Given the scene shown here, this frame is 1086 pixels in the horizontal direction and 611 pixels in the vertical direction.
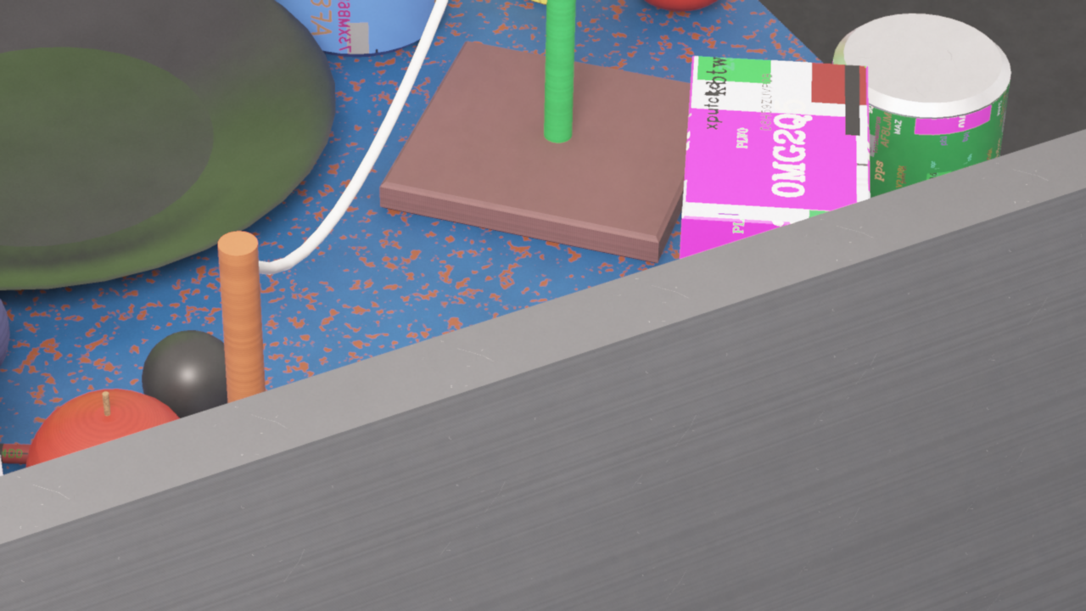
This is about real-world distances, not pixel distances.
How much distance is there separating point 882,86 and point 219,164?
0.314 metres

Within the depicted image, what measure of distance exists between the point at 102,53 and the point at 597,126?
0.245 m

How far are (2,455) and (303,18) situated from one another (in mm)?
313

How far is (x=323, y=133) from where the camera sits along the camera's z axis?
1.374m

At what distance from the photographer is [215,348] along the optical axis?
123.9 cm

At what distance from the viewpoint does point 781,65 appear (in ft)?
3.833

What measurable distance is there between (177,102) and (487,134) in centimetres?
15.0

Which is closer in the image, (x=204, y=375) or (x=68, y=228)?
(x=204, y=375)

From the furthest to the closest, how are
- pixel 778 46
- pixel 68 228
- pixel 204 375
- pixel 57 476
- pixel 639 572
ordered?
1. pixel 778 46
2. pixel 68 228
3. pixel 204 375
4. pixel 639 572
5. pixel 57 476

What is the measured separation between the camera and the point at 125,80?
144.0 cm

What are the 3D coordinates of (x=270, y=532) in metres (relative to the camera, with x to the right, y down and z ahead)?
(-0.060, 0.050, 0.677)

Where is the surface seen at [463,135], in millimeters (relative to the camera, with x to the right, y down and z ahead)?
(-36, -77, 1392)

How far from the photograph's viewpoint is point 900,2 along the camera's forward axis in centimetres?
268.3

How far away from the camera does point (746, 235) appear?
1097mm

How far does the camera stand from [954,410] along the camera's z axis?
0.769m

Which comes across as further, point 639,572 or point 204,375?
point 204,375

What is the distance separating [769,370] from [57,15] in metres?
0.814

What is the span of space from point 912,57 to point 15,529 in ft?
2.311

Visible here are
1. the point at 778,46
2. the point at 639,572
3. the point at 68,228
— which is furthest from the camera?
the point at 778,46

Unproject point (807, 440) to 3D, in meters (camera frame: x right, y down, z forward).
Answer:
(0.065, 0.033, 0.748)

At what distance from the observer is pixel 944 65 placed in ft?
4.181

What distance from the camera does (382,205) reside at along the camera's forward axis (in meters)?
1.370
